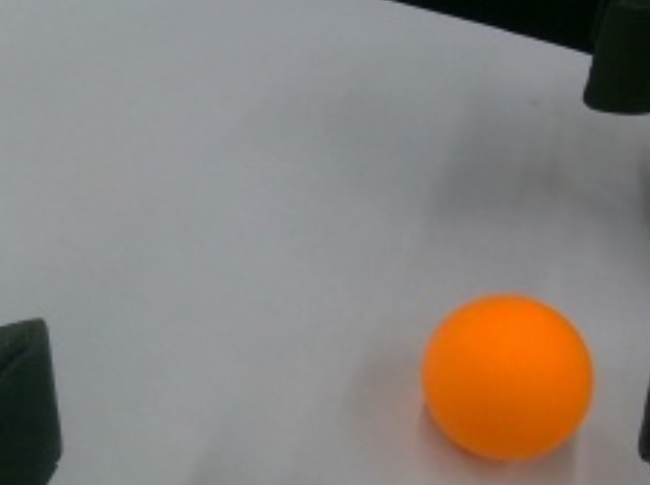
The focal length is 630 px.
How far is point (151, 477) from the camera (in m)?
0.149
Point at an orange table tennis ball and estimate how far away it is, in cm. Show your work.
Pixel: (507, 359)
Opposite edges: (423, 376), (590, 376)
Apparent size = 590 − 423 = 167 px
Physical size ≈ 3.8 cm
Distance from the camera = focal length × physical size / apparent size = 630 × 3.8 / 167 = 14.3 cm
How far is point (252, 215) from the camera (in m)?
0.225
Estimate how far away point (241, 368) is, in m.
0.175
